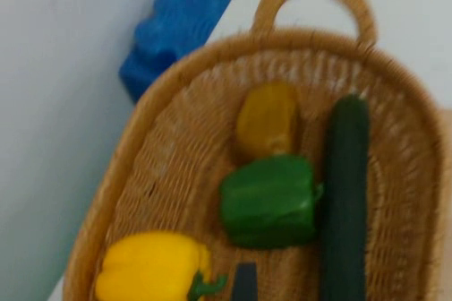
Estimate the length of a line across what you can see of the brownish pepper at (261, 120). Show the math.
Real size: about 5.7 cm
Endpoints: (236, 122), (300, 117)
Size in the image = sqrt((300 - 236)^2 + (122 - 117)^2) = 64 px
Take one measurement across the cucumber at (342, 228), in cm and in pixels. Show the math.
Real size: about 3.5 cm
Endpoints: (320, 228), (366, 229)
Size in the image = sqrt((366 - 320)^2 + (229 - 228)^2) = 46 px
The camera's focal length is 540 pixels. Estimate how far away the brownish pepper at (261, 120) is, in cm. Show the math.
Distance from the camera = focal length * real size / size in the image = 540 * 5.7 / 64 = 48.1 cm
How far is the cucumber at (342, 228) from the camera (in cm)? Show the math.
Distance from the camera = focal length * real size / size in the image = 540 * 3.5 / 46 = 41.1 cm
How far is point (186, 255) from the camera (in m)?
0.399
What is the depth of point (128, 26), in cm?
70.4
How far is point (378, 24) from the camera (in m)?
0.593
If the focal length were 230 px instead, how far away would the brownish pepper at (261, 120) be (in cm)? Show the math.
Distance from the camera = focal length * real size / size in the image = 230 * 5.7 / 64 = 20.5 cm
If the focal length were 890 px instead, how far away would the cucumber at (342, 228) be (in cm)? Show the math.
Distance from the camera = focal length * real size / size in the image = 890 * 3.5 / 46 = 67.7 cm
